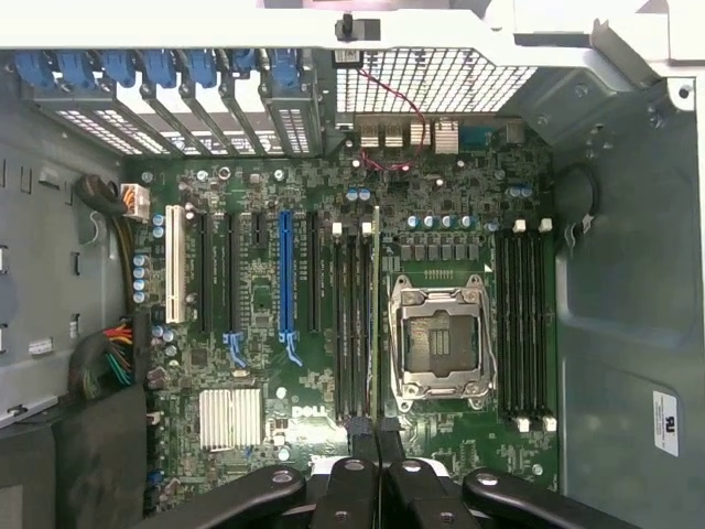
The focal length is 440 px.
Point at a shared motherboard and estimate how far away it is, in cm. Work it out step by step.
Position in the image: (320, 292)
Opposite edges: (152, 331), (553, 310)
Size in pixels = √((553 - 152)² + (331 - 310)²) = 402 px
Physical size ≈ 30.4 cm
Depth = focal length · physical size / size in pixels = 440 · 30.4 / 402 = 33.3 cm
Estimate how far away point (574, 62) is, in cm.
20.3
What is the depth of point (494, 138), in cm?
33.5
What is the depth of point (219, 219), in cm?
33.0
